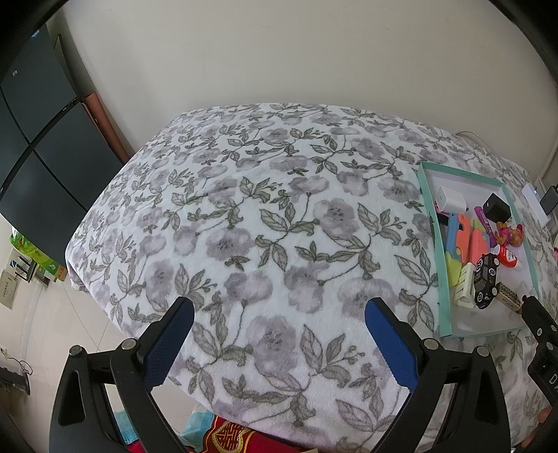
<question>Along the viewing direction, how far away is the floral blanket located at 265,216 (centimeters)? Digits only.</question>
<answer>33.1</answer>
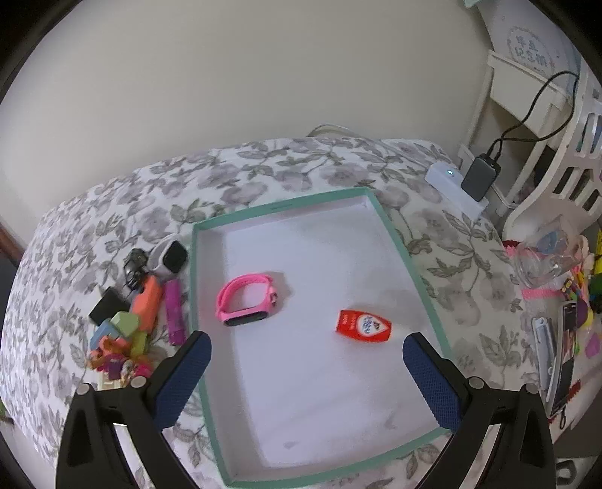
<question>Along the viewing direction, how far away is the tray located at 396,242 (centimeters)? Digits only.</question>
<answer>24.5</answer>
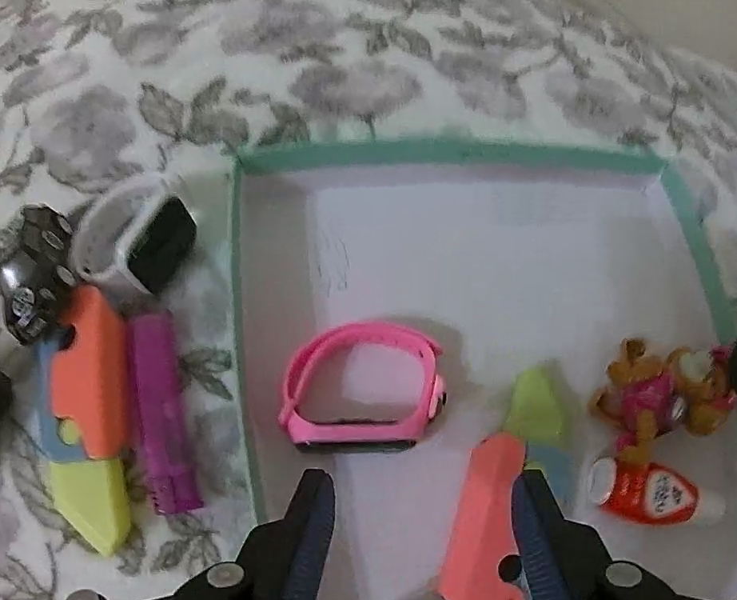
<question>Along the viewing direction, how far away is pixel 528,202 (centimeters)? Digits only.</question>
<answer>23.7</answer>
